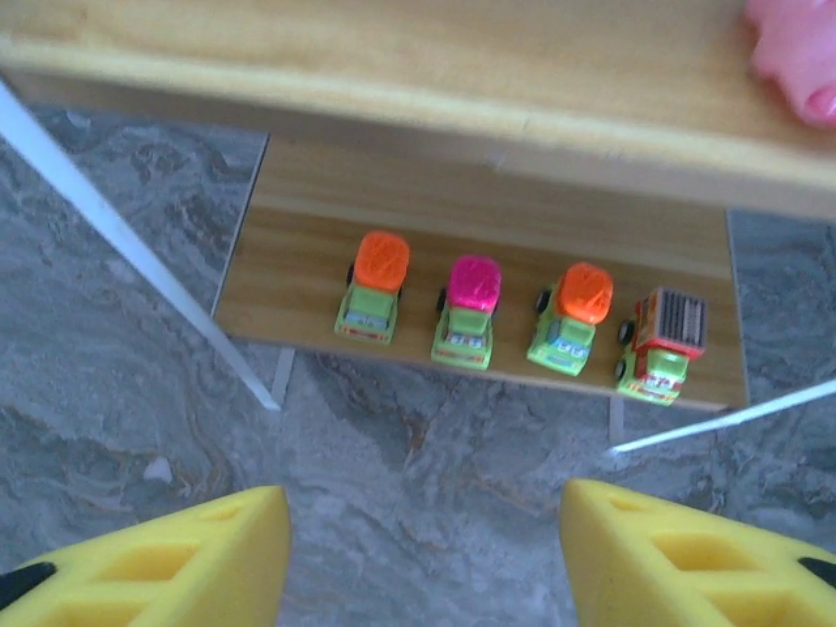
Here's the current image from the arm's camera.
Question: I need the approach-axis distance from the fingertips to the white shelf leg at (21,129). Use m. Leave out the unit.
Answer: 0.059

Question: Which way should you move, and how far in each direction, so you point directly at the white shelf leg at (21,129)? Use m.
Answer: 0.096 left, then 0.060 up

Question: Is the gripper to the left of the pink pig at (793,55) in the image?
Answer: Yes.

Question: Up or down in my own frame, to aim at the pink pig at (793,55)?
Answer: up

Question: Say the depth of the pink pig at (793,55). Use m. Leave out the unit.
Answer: 0.110

